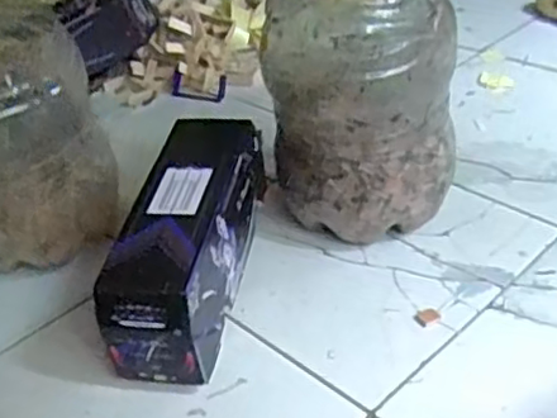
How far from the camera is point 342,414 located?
816 mm

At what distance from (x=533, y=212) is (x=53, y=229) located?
0.633 meters

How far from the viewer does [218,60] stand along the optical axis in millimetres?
1459

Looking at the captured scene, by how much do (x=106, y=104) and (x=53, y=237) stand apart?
0.442m

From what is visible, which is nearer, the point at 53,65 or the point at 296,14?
the point at 296,14

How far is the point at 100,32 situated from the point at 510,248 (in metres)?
0.823

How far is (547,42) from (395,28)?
26.85 inches

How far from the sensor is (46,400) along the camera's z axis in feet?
2.780

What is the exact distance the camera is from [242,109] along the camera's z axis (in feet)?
4.616

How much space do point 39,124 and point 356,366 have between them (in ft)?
1.553

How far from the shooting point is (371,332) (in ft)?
2.974

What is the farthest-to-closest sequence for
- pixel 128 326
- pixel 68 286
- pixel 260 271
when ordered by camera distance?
pixel 68 286 > pixel 260 271 > pixel 128 326

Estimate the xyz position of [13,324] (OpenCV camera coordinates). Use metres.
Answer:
(-0.354, 0.155, 1.041)

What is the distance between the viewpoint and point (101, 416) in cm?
83.3

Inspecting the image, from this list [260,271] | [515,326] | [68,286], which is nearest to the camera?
[515,326]

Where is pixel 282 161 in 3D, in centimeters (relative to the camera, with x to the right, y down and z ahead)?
(0.6, -6.2, 101.2)

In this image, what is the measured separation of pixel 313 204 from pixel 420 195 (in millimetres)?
135

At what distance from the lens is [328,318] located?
3.046ft

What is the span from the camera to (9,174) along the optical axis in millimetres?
935

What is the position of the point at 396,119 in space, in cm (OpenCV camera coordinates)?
(13.7, -10.3, 90.0)

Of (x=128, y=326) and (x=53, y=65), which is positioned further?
(x=53, y=65)

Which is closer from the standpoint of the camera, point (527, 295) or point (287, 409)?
point (287, 409)

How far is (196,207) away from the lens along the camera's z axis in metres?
0.871
